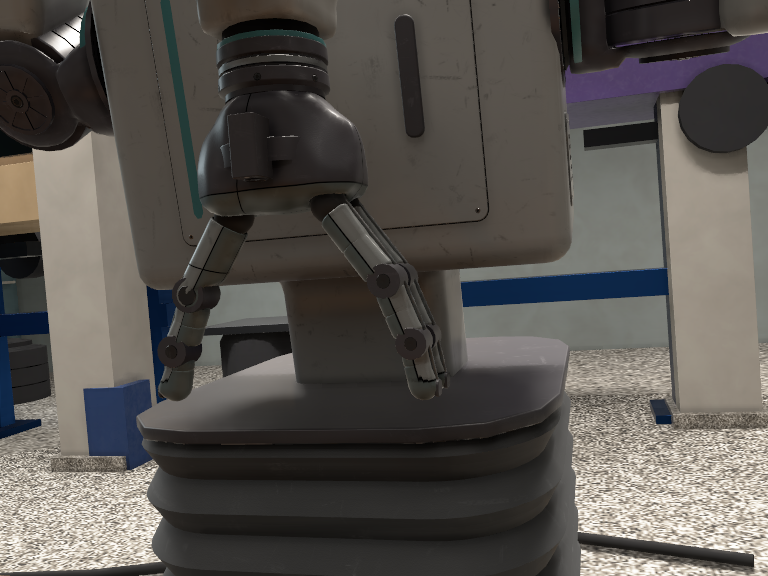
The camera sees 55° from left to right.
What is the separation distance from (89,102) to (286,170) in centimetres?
30.4

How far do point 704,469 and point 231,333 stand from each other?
7.583 feet

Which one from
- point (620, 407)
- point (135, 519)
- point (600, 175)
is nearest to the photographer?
point (135, 519)

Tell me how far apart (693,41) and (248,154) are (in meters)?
0.311

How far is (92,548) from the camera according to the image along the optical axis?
9.241ft

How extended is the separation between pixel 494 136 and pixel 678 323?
3.730 m

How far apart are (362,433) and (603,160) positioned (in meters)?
7.007

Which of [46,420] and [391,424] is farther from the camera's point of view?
[46,420]

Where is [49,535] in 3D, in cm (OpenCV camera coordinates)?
(-136.8, 101.2, 300.3)

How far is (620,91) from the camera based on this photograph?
12.711 ft

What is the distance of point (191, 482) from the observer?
1.656ft

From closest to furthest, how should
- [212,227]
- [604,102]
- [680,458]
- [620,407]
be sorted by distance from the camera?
[212,227]
[680,458]
[604,102]
[620,407]

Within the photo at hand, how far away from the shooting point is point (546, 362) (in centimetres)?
64.3

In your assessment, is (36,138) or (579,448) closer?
(36,138)

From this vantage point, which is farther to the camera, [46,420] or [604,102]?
[46,420]

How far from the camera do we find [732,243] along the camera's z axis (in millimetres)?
3815

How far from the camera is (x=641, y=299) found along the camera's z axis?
6984mm

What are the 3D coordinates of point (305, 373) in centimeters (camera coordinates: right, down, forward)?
(-6.7, 7.3, 62.8)

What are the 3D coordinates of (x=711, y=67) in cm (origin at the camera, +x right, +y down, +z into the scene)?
(166.0, -111.8, 372.4)

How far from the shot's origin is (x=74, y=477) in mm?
3884

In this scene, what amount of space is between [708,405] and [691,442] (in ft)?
1.161

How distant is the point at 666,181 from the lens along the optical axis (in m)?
3.885

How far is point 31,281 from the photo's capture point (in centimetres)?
883.8
